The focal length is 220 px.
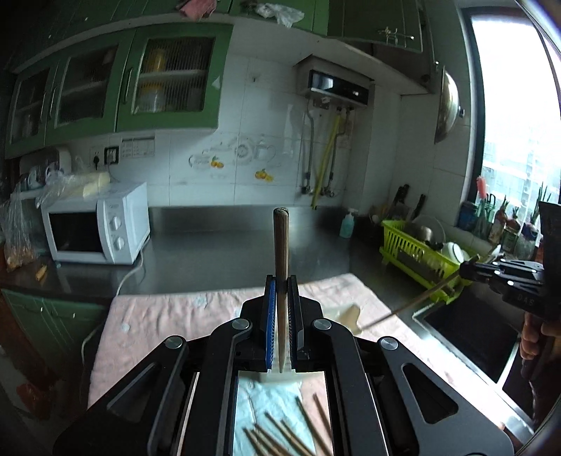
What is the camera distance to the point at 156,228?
0.94m

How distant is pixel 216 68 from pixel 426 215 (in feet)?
3.50

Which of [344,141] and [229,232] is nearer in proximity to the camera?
[229,232]

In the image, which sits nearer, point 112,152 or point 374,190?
point 112,152

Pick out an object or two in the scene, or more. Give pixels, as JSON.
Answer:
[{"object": "chopstick", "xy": [281, 253]}, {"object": "bright window", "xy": [515, 105]}, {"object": "sink", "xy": [466, 337]}]

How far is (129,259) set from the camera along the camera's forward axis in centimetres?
62.0

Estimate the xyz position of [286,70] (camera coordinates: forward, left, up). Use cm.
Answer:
(89.4, -2.0, 79.6)

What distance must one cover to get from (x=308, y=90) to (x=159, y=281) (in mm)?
963

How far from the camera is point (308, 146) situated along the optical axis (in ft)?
3.58

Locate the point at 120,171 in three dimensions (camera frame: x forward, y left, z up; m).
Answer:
(0.792, 0.775, 0.265)

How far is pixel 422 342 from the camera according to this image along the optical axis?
0.43 metres

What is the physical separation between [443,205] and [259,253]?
0.92 meters

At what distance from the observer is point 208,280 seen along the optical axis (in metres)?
0.65

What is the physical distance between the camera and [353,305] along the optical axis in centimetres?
38.2

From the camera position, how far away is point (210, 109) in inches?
23.57

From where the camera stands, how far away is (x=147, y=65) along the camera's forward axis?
1.559 ft

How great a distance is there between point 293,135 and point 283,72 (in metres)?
0.35

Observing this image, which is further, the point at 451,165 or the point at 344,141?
the point at 344,141
